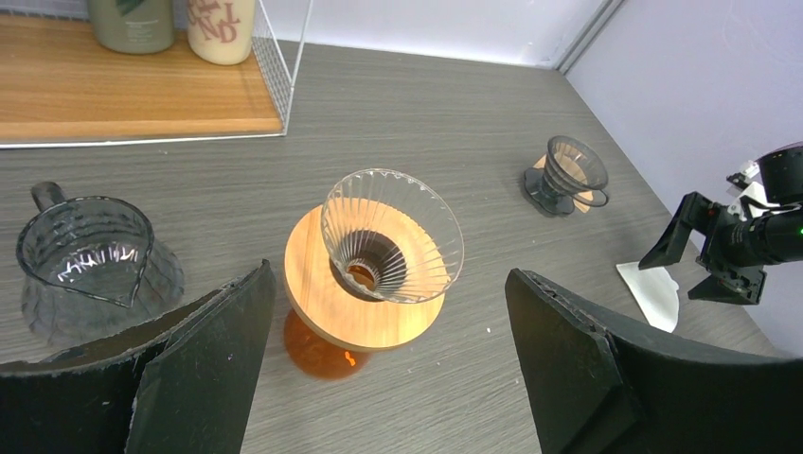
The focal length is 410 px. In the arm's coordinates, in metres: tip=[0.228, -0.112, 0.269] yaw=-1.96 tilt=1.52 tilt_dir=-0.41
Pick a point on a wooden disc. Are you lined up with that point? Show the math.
Wooden disc: at (364, 325)
Spot straight below the gripper: (288, 424)
Error right in the picture ≈ 0.023 m
Error up in the picture ≈ 0.035 m
Picture right, in the arm's axes = (cos(yaw), sin(yaw)) = (cos(-1.96), sin(-1.96)) = (-0.379, -0.925)
Picture up, in the arm's axes = (-sin(yaw), cos(yaw)) = (0.925, -0.379)
Move = error right × picture right + error up × picture up = 0.023 × (-0.379, -0.925) + 0.035 × (0.925, -0.379) = (0.024, -0.035) m
Goal = tip + move = (0.228, -0.112) + (0.024, -0.035) = (0.252, -0.147) m
Length of the move = √(0.024² + (-0.035)²) = 0.042 m
Lined up (within 0.02 m)? 0.042 ≥ 0.02, so no
